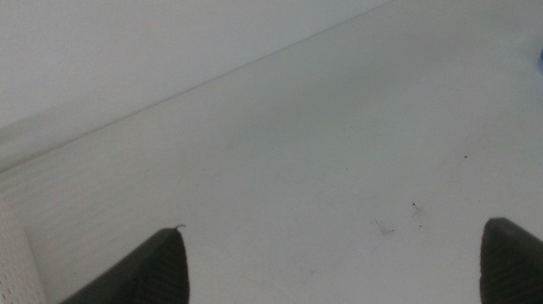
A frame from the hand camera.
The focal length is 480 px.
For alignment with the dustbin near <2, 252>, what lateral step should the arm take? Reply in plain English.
Best guess: 28.1 centimeters left.
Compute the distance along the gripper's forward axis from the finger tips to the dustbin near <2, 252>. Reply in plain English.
Around 25.8 centimeters forward.
